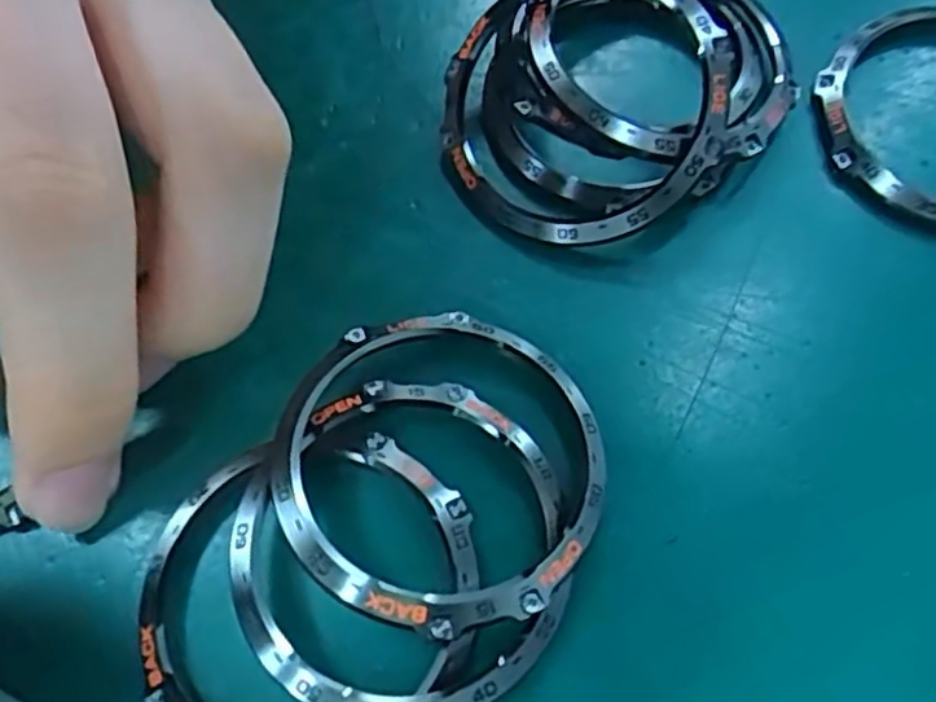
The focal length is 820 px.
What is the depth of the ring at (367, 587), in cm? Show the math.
Edges: (268, 475), (606, 475)
Actual span ≈ 4.8 cm
Span in the image = 606 − 268 = 338 px
Depth = focal length × actual span ÷ span in the image = 820 × 4.8 ÷ 338 = 11.6 cm
